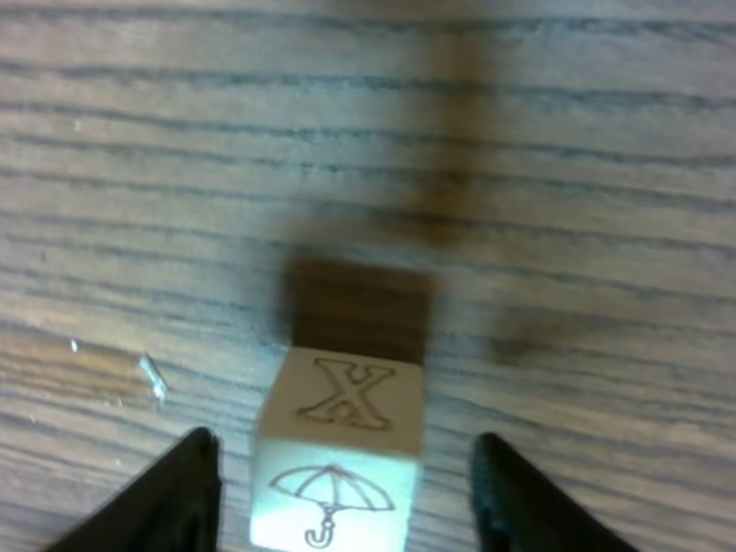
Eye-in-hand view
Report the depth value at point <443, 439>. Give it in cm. about 12.1 cm
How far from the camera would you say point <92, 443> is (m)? about 0.133 m
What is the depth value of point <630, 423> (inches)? about 4.5 in
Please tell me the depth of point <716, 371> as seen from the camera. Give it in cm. about 10.7 cm
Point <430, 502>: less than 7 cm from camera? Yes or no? no
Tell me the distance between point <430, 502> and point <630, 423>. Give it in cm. about 5.3 cm
